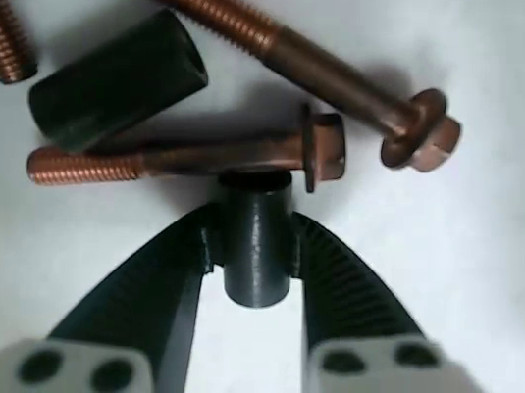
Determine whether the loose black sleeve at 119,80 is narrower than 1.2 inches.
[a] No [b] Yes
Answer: [b]
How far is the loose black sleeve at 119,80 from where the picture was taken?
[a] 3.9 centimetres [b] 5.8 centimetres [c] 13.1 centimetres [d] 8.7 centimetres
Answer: [d]
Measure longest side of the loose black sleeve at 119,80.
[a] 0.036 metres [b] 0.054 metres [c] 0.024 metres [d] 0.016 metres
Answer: [a]
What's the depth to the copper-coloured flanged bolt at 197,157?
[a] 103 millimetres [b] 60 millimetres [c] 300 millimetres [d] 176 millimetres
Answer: [a]
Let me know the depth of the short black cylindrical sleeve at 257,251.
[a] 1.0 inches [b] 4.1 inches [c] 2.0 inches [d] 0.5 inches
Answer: [b]
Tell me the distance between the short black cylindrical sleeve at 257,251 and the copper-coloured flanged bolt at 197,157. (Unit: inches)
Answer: 1.0 inches
